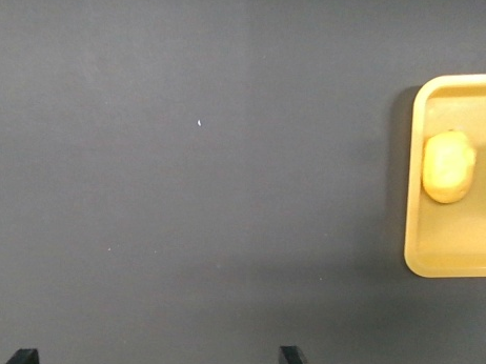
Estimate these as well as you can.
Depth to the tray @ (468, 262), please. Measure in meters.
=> 0.573 meters
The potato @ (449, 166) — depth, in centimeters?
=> 51.0 centimeters
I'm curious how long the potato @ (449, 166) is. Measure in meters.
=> 0.095 meters
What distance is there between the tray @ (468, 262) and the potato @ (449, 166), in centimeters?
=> 15.7 centimeters
